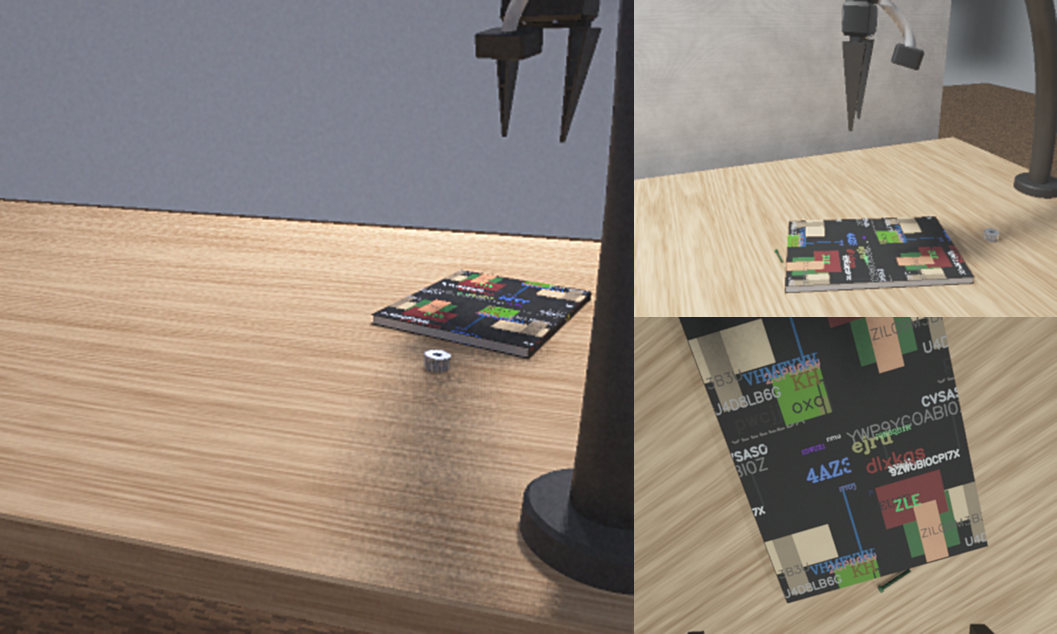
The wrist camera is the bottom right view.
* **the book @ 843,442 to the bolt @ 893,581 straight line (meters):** 0.125
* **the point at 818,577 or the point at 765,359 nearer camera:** point at 765,359
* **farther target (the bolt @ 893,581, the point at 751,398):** bolt @ 893,581
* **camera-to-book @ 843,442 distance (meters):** 0.259
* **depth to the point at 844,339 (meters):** 0.242
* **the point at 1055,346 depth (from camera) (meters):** 0.261
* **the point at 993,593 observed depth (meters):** 0.310
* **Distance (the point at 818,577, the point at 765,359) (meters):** 0.169
